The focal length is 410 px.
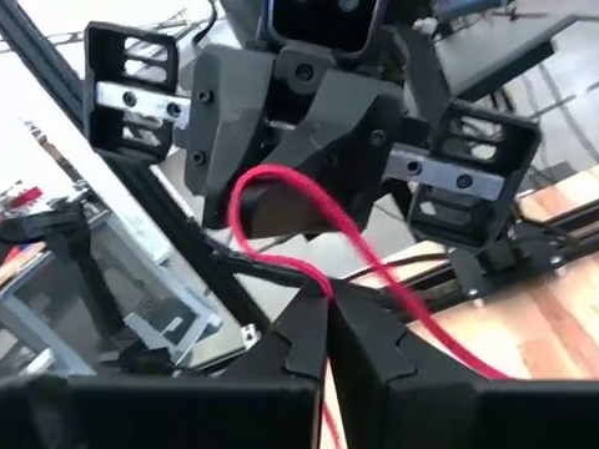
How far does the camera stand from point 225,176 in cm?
11.2

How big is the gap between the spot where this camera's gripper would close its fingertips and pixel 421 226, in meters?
0.08

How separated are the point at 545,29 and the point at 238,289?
801mm

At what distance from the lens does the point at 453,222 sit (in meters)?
0.18

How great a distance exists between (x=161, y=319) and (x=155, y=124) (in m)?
1.57

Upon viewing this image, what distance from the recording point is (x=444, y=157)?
0.17 m

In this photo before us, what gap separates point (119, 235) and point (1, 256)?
3.356 feet

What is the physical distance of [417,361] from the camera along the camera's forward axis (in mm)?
63

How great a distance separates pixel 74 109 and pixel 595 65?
3.24 metres

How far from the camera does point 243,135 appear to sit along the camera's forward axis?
0.12 meters

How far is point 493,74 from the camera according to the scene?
840mm

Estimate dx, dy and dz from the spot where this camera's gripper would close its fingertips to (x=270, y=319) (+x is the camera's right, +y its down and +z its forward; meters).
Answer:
(-0.054, 0.131, 0.527)

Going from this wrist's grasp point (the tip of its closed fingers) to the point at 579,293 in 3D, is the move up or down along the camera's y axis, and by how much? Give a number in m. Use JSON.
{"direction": "down", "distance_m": 0.064}

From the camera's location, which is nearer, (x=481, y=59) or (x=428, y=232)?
(x=428, y=232)

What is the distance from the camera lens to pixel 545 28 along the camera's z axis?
0.83 meters

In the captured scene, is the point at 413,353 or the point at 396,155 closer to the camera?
the point at 413,353

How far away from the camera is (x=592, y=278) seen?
1.630 feet

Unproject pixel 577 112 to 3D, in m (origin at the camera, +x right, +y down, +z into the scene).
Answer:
(1.585, -0.638, 2.346)

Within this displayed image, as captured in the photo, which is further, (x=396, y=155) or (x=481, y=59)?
(x=481, y=59)

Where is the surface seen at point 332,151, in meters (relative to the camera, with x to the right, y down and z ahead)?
(0.011, -0.025, 0.137)

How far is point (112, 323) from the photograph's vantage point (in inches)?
27.18

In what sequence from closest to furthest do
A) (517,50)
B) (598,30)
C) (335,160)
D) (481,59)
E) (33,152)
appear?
(335,160) < (517,50) < (481,59) < (598,30) < (33,152)

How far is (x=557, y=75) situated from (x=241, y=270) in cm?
315.2

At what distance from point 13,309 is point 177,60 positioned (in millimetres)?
1500

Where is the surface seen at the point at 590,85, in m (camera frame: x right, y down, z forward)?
(1.776, -0.849, 2.507)

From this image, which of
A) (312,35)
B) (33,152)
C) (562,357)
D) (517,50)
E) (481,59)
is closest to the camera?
(312,35)

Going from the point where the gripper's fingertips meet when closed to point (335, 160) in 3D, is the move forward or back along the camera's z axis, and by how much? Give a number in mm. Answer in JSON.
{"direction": "forward", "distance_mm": 38}
